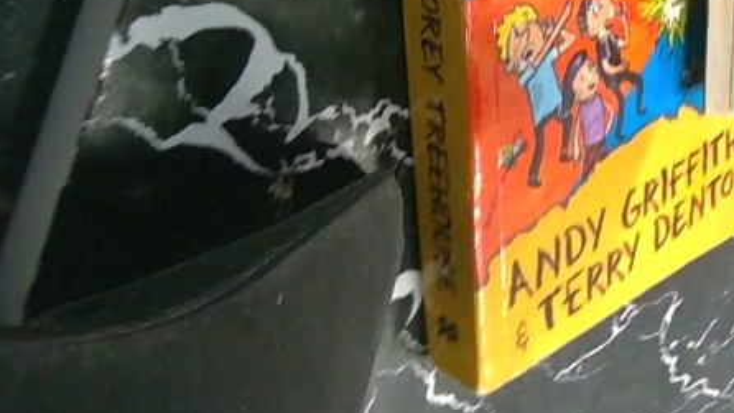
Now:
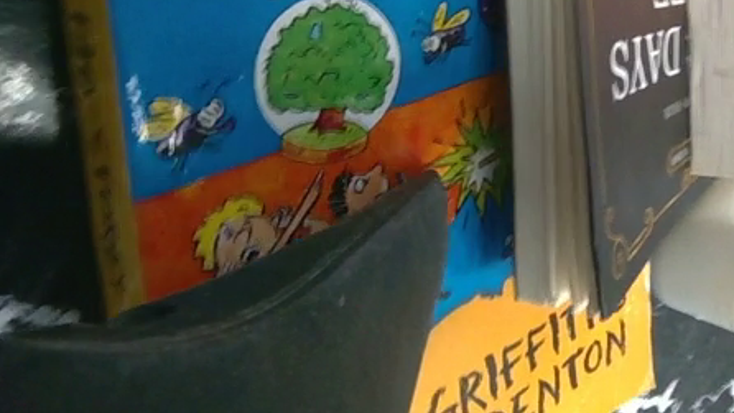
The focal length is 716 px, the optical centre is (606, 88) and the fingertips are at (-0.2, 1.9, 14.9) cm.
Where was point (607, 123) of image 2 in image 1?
out of view
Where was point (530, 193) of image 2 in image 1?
[721, 24]
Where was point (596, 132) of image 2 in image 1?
out of view
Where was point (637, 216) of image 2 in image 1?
out of view
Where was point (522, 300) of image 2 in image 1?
[709, 112]
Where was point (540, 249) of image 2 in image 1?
[727, 69]
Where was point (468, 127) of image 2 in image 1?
out of view
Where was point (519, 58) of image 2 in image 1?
out of view
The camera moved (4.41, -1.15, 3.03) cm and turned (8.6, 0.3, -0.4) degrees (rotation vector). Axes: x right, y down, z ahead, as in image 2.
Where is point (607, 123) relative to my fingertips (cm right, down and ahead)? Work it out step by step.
Match in image 1: out of view, so can't triangulate
Estimated depth ~ 15.7 cm
Right of the camera = (x - centre x) * depth / focal length = (607 - 606) * 15.7 / 716 = 0.0 cm
Down from the camera = (y - centre y) * depth / focal length = (123 - 88) * 15.7 / 716 = 0.8 cm
Offset = (right, down, depth) - fingertips = (0.0, 0.8, 15.7) - (-0.2, 1.9, 14.9) = (0.2, -1.1, 0.8) cm
Is that point where the fingertips would close? maybe
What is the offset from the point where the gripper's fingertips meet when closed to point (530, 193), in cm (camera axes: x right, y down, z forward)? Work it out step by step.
Match in image 1: (721, 24)
Lens distortion: small
Without the rotation = (721, 24) rotated by (-8.6, -0.3, 0.4) degrees = (717, 132)
Parallax in x = 717 - 530 = 187 px
Pixels from centre = 717 - 606 = 111 px
Depth = (focal length * move right - pixels from centre * move ahead) / parallax = (716 * 4.41 - 111 * 3.03) / 187 = (3157.56 - 336.33) / 187 = 2821.23 / 187 = 15.1 cm
Right of the camera = (x - centre x) * depth / focal length = (530 - 606) * 15.1 / 716 = -1.6 cm
Down from the camera = (y - centre y) * depth / focal length = (193 - 88) * 15.1 / 716 = 2.2 cm
Offset = (right, down, depth) - fingertips = (-1.6, 2.2, 15.1) - (-0.2, 1.9, 14.9) = (-1.4, 0.3, 0.2) cm
Is that point where the fingertips would close? yes
